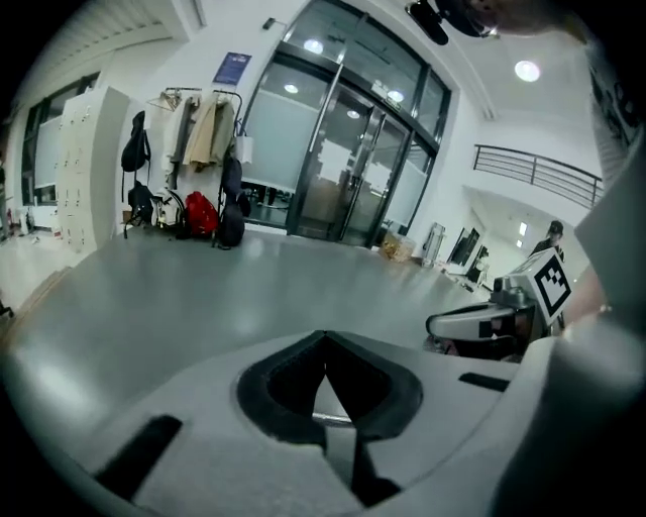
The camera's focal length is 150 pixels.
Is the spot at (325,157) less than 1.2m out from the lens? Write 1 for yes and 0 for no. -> 0
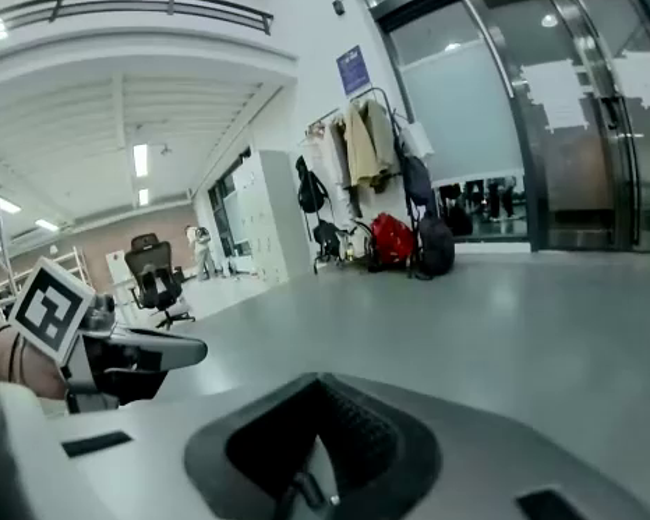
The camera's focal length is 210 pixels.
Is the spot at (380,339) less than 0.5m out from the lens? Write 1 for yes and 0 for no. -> 0
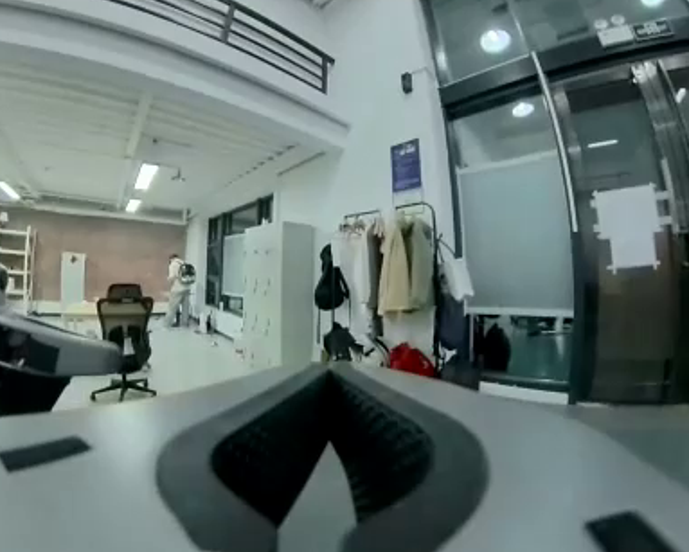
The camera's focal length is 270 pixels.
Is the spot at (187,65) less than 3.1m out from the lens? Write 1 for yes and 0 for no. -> 1
